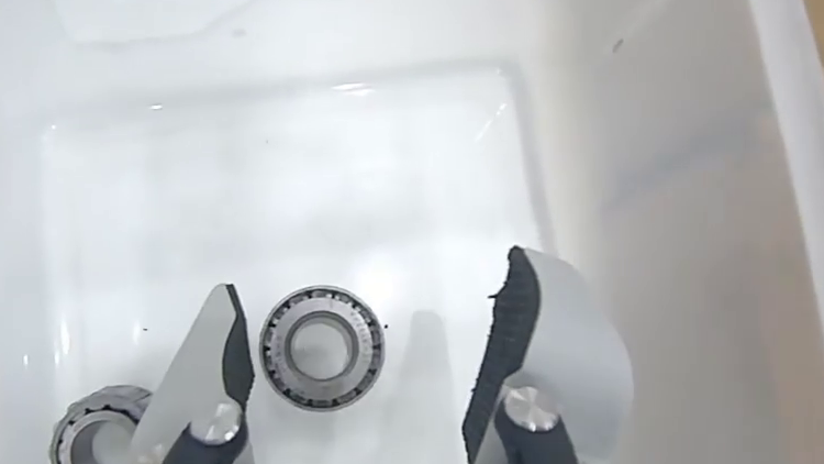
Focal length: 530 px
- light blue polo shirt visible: No.
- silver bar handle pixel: Not visible.
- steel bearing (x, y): (324, 349)
